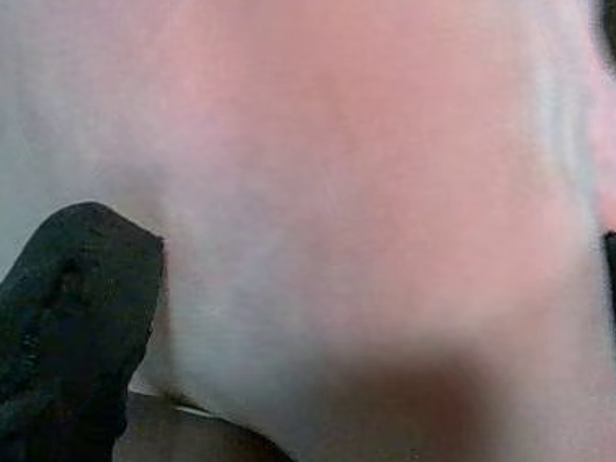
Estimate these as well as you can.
The photo places the point at (406, 322) at a depth of 3.1 inches.
Along the optical axis, the point at (53, 110) is offset behind the point at (275, 133) by 1.3 inches.
Seen from the camera, the point at (526, 160) lies at a depth of 3.1 inches.
From where the picture was taken, the pink pillow at (329, 124) is about 3.2 inches away.
Measured point to point, the point at (53, 335) and the point at (329, 88) are 1.6 inches apart.
